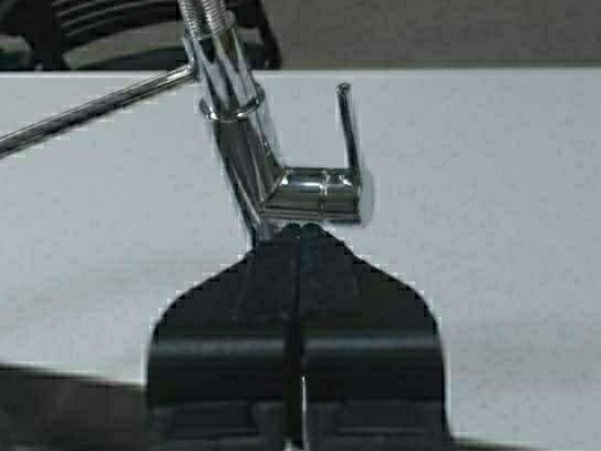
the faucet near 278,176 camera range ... 0.446 m.
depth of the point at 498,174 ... 0.575 m.
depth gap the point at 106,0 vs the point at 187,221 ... 0.913 m.
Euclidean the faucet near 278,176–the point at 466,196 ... 0.190 m.
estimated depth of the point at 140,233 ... 0.622 m.
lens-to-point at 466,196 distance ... 0.566 m.
